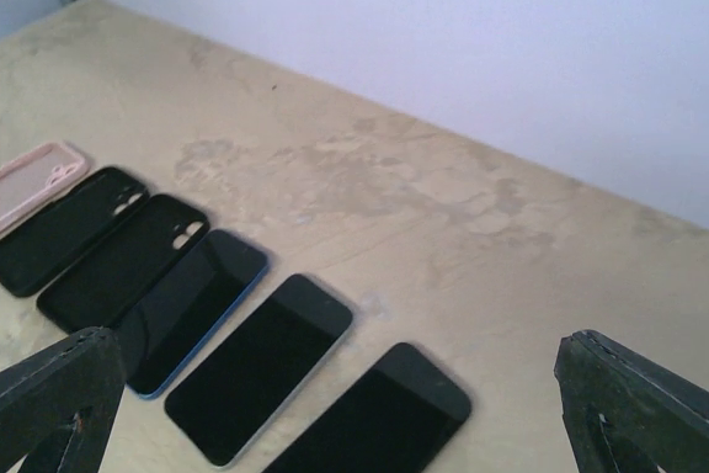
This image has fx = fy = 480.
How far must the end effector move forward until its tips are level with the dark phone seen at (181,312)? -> 23.5 centimetres
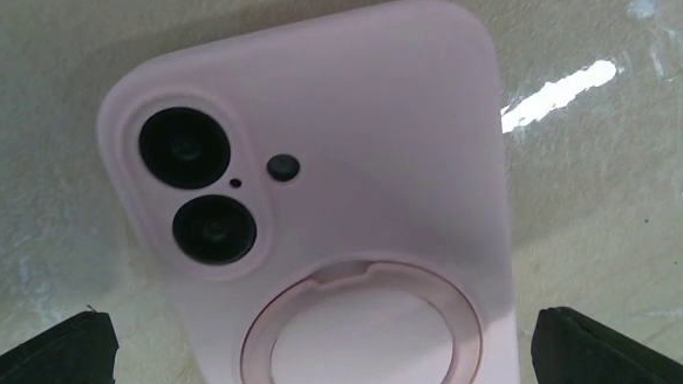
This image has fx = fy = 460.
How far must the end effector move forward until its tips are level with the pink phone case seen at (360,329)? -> 0.8 centimetres
